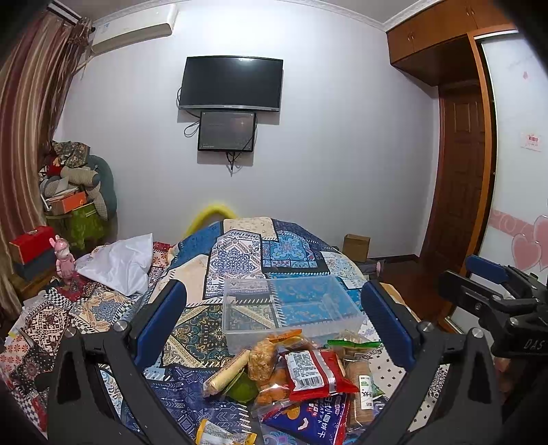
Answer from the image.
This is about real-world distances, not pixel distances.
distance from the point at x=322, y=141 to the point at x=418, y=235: 5.1 ft
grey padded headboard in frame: No
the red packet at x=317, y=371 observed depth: 0.7 ft
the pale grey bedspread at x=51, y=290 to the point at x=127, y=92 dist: Pale grey bedspread not found
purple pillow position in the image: Not in view
